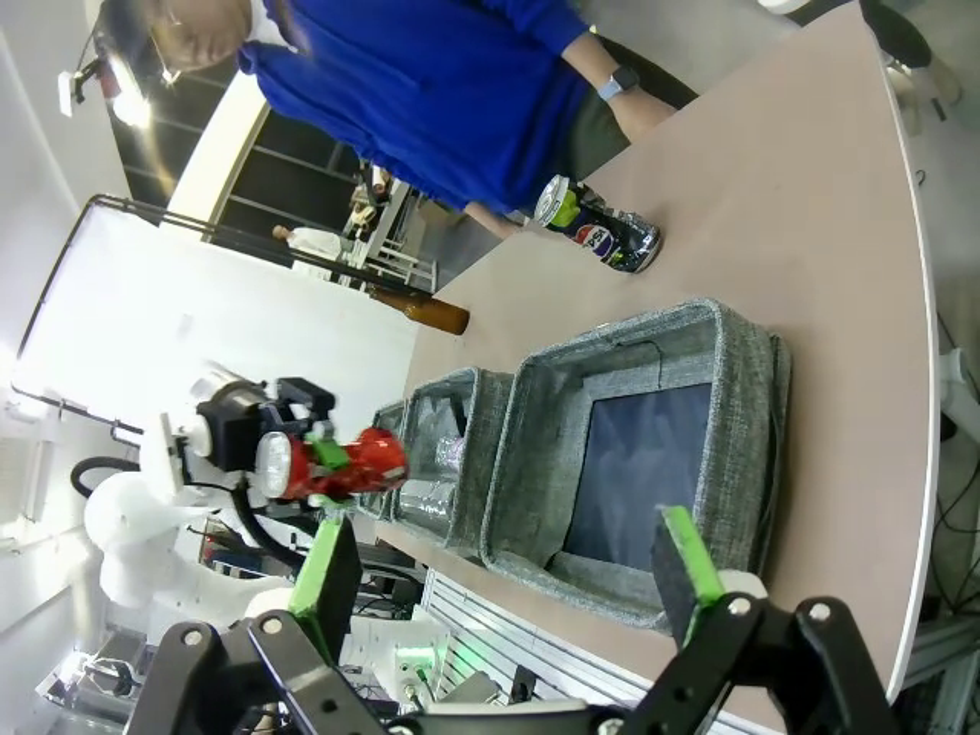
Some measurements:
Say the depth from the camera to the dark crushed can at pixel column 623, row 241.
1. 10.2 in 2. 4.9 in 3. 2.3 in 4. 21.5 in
4
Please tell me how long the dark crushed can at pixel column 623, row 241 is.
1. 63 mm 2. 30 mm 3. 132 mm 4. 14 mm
3
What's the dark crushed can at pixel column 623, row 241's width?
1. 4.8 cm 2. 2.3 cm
1
